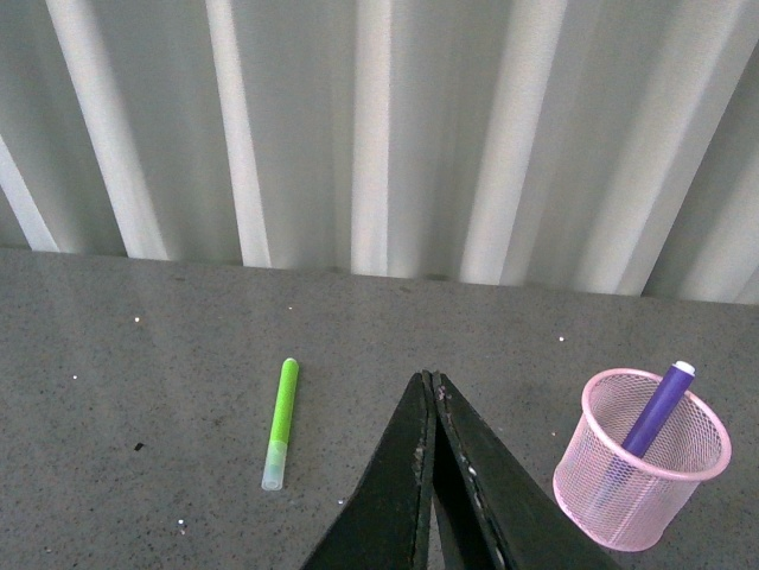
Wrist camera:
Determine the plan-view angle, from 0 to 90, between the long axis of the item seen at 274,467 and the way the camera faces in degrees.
4

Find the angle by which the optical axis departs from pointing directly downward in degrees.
57

